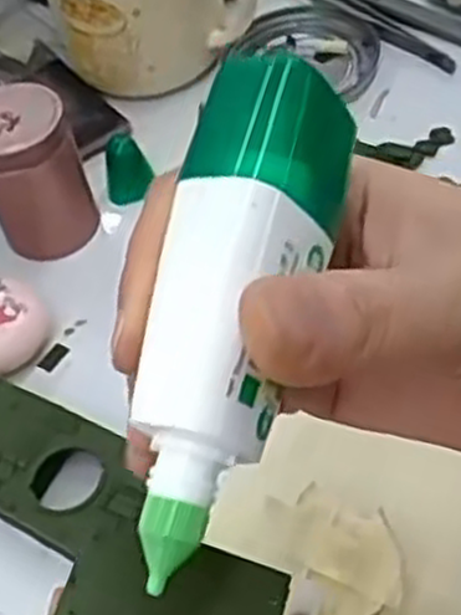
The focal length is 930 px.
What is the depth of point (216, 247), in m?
0.161
